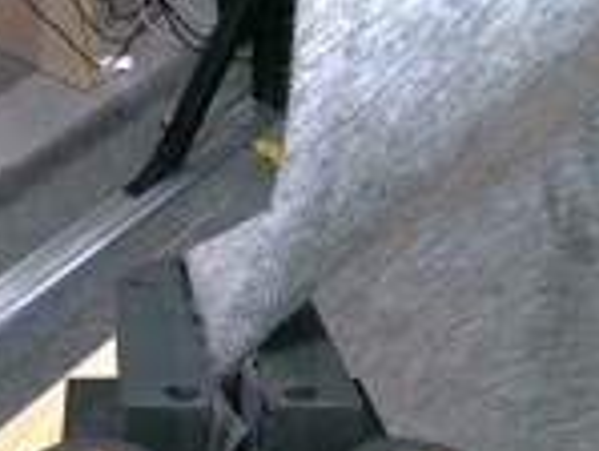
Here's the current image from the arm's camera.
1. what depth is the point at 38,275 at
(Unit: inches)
51.8 in
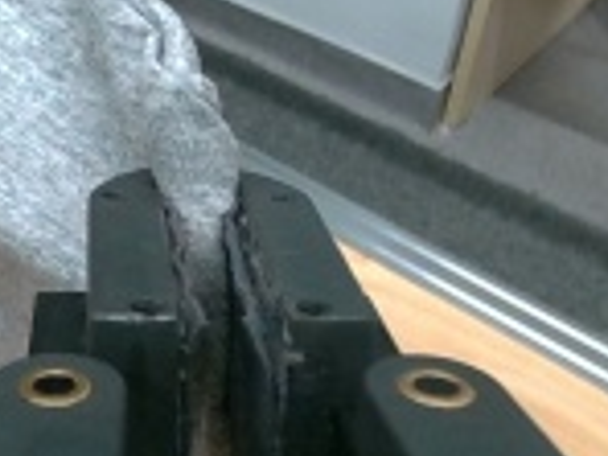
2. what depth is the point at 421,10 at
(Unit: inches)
57.5 in
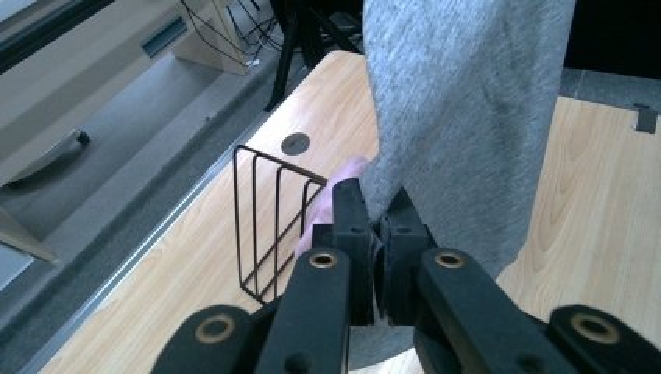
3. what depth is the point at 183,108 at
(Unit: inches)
64.9 in
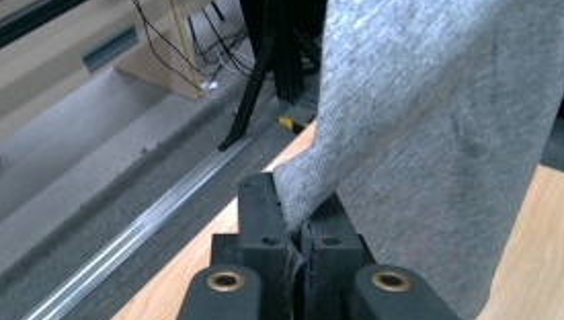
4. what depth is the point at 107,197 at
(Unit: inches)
56.2 in
